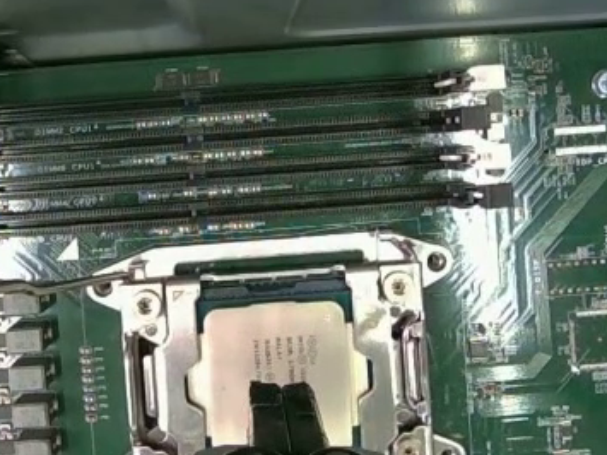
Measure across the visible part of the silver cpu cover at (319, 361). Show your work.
Physical size ≈ 8.2 cm
Edges: (127, 373), (424, 355)
Size in the image = √((424 − 127)² + (373 − 355)²) = 298 px
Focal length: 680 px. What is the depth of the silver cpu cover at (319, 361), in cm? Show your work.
Depth = focal length × physical size / size in the image = 680 × 8.2 / 298 = 18.7 cm
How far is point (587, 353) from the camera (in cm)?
19.2
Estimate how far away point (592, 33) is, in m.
0.192
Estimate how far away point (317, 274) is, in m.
0.187
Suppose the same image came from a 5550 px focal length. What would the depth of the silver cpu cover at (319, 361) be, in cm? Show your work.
Depth = focal length × physical size / size in the image = 5550 × 8.2 / 298 = 152.7 cm
